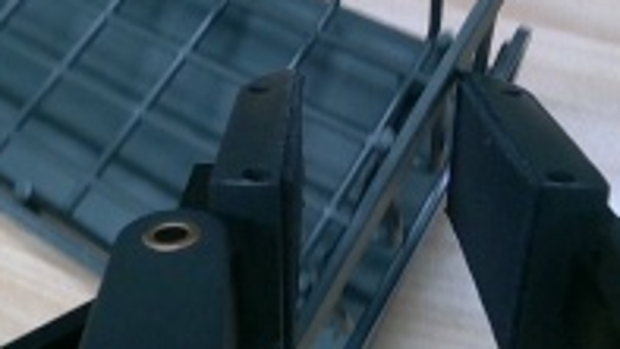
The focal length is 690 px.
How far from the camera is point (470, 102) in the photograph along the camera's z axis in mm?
93

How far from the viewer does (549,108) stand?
203 mm

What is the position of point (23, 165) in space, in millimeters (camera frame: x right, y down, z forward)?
(-80, -3, 194)

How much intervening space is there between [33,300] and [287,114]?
0.474 feet

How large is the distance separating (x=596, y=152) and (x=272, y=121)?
0.462 ft

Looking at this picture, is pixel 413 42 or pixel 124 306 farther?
pixel 413 42

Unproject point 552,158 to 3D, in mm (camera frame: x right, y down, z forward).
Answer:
(28, -2, 78)

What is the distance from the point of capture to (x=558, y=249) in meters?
0.08

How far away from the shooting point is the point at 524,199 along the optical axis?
77 mm

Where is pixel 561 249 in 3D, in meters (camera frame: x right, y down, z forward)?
(0.028, 0.008, 0.076)

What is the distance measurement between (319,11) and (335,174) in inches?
1.99

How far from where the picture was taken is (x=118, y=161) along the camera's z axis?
192mm

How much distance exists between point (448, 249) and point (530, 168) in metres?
0.12

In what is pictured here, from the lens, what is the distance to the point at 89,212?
0.19 m

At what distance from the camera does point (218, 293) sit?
0.209ft

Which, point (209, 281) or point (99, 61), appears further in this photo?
point (99, 61)

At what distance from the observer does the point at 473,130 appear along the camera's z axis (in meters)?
0.09

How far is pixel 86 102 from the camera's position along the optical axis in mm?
200

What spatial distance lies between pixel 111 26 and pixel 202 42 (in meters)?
0.03

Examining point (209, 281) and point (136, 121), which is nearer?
point (209, 281)

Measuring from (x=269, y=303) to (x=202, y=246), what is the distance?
0.52 inches
